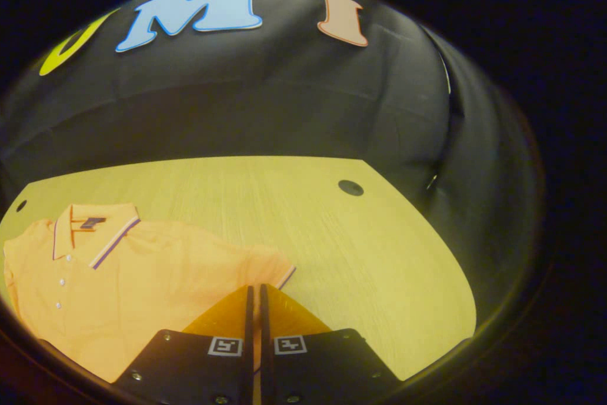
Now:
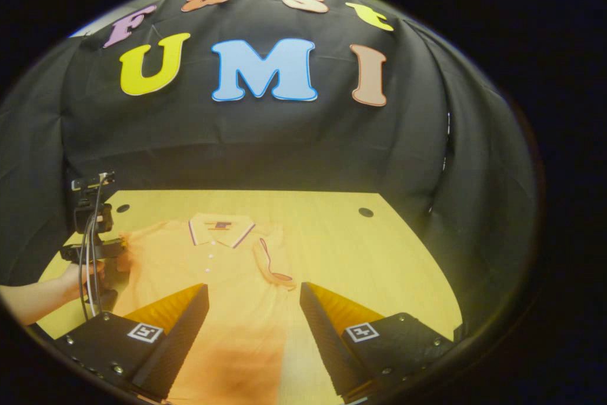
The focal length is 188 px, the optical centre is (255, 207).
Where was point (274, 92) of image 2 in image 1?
[197, 25]
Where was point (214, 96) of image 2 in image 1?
[119, 48]
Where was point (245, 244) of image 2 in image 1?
[112, 261]
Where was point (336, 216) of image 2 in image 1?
[296, 197]
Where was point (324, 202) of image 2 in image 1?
[274, 174]
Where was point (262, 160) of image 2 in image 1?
[173, 116]
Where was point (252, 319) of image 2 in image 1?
out of view
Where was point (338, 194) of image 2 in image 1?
[300, 161]
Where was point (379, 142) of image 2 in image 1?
[360, 88]
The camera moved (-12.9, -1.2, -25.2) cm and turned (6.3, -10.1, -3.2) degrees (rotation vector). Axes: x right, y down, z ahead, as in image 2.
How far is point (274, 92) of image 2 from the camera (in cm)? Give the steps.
In image 1: (197, 25)
Lens distortion: too large to triangulate
Estimated depth ≈ 51.1 cm
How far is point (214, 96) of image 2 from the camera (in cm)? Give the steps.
In image 1: (119, 48)
Lens distortion: too large to triangulate
Estimated depth ≈ 52.5 cm
